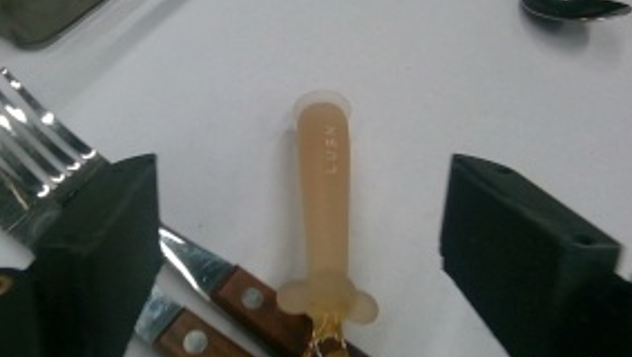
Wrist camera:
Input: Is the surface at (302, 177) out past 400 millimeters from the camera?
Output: No.
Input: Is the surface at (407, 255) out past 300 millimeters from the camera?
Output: No.
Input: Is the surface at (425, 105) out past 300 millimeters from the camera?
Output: No.
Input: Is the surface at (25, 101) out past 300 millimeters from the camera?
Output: No.
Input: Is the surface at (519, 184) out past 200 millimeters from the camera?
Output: No.
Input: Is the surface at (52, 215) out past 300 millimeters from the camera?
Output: No.
